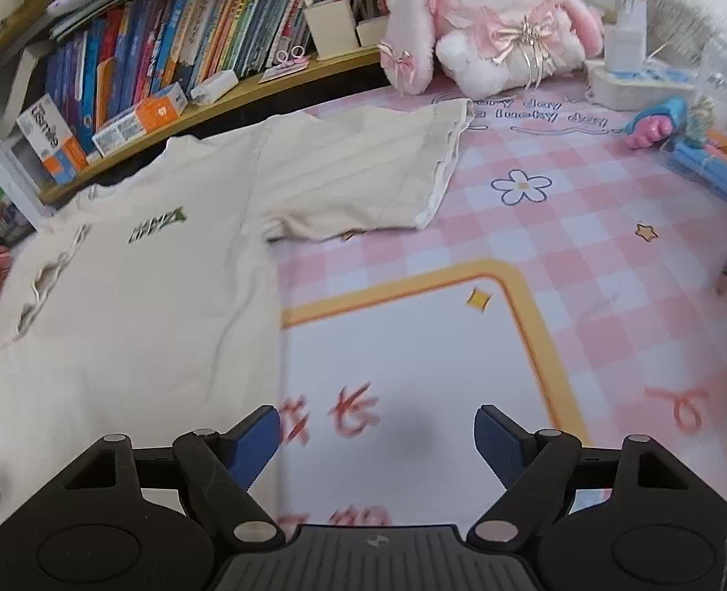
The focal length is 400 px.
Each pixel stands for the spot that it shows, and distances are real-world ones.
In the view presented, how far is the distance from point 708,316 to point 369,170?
10.50 inches

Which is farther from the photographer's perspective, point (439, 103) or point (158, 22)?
point (158, 22)

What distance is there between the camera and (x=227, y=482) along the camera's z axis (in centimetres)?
6.9

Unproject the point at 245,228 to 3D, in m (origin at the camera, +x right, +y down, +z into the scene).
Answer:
(-0.093, -0.054, 0.314)

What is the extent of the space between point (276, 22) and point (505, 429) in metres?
0.540

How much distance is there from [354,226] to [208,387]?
0.475ft

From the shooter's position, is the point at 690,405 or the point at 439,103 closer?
the point at 690,405

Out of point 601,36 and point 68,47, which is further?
point 68,47

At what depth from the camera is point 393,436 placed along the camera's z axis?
0.185 m

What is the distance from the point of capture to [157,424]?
0.729 feet

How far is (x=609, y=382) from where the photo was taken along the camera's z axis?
0.169m

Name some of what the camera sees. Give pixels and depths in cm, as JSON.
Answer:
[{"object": "outstretched sleeve", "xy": [367, 180], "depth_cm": 31.5}, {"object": "counter", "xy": [582, 257], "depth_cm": 21.9}]

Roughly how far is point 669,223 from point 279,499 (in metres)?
0.287

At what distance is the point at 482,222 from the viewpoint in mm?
258

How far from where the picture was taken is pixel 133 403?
23.8 cm

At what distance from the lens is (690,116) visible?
241mm

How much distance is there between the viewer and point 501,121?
0.332 m

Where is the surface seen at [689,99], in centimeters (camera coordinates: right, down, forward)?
(29.5, -18.5, 25.5)
